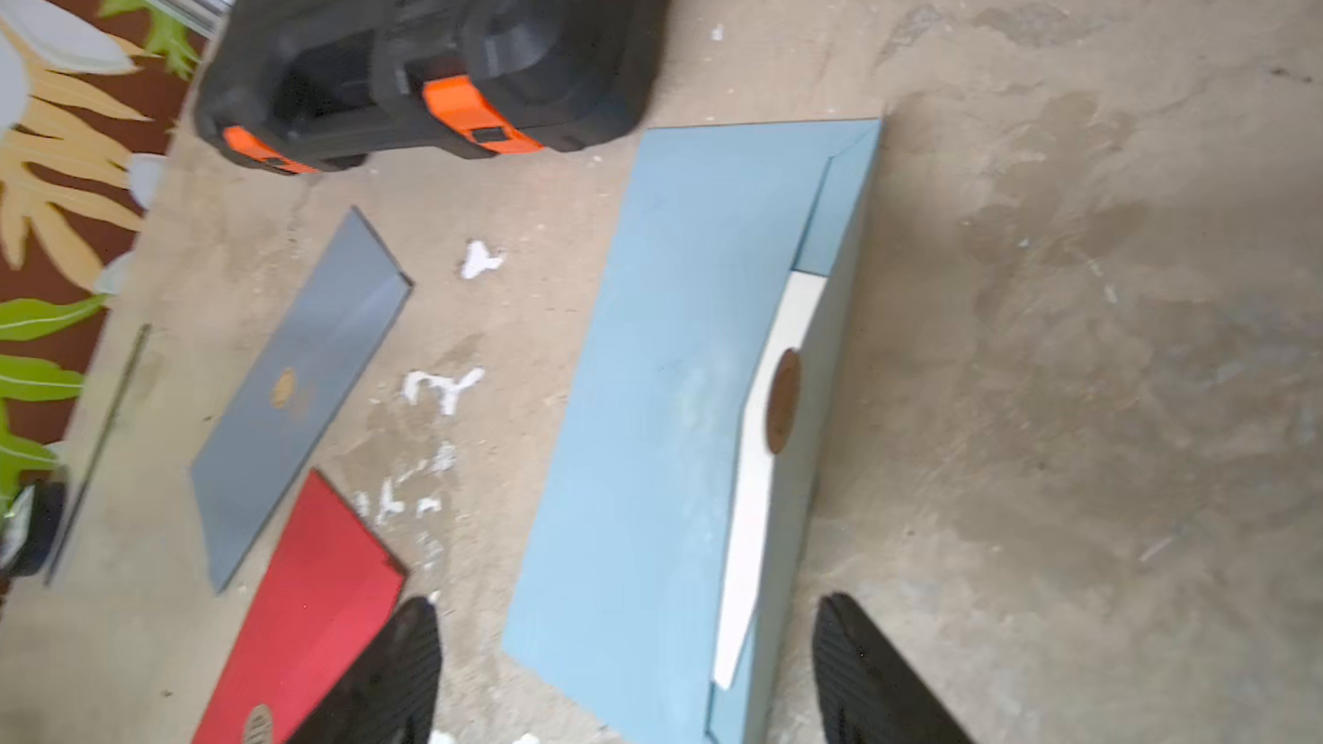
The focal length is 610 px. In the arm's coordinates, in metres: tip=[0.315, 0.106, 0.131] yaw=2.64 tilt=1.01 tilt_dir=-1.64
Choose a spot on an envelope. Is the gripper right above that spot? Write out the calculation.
Envelope: pixel (652, 598)
Where the gripper would land: (840, 605)
Error right in the image: about -0.066 m
Error up in the image: about 0.000 m
Image right, in the arm's axes = (cos(yaw), sin(yaw)) = (cos(2.64), sin(2.64)) = (-0.877, 0.481)
Image up, in the arm's axes = (-sin(yaw), cos(yaw)) = (-0.481, -0.877)
Move = error right * image right + error up * image up = -0.066 * (-0.877, 0.481) + 0.000 * (-0.481, -0.877) = (0.058, -0.032) m
Target = tip + move = (0.315, 0.106) + (0.058, -0.032) = (0.373, 0.074) m
Length of the move = sqrt(0.058^2 + (-0.032)^2) = 0.066 m
Lined up (within 0.02 m)? 0.066 >= 0.02, so no
